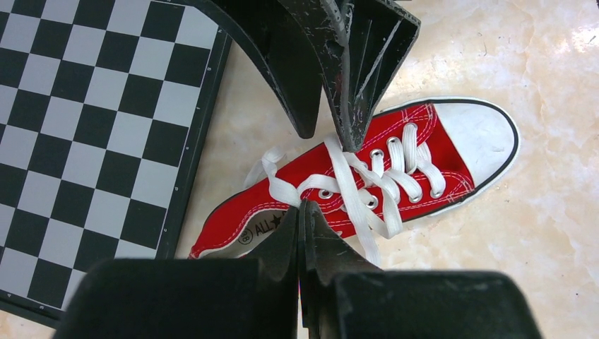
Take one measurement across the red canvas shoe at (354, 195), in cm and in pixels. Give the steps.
Actual size ≈ 23.4 cm
Opposite edges: (191, 251), (518, 140)
Size in pixels = √((518 - 191)² + (251 - 140)²) = 345 px
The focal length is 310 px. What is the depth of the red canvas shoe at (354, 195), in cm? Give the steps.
Depth = focal length × actual size / size in pixels = 310 × 23.4 / 345 = 21.0 cm
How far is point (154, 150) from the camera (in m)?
0.263
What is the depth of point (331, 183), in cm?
19.6
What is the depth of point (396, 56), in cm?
17.0
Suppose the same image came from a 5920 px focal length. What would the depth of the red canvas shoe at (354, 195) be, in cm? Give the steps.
Depth = focal length × actual size / size in pixels = 5920 × 23.4 / 345 = 401.5 cm
